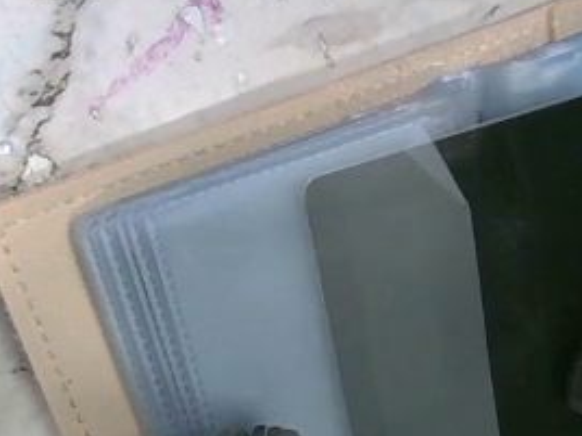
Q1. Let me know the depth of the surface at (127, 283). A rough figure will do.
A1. About 0.14 m from the camera.

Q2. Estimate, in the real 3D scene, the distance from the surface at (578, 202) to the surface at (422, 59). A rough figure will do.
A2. Roughly 0.04 m in a straight line.

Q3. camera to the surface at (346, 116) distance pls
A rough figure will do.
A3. 0.16 m or so.

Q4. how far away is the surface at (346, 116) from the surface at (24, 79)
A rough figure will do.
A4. Somewhere around 0.05 m.

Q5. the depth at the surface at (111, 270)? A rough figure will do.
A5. 0.14 m or so.

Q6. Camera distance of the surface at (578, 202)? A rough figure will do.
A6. Maybe 0.17 m.

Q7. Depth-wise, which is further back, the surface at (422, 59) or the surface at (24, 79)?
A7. Farther: the surface at (422, 59)

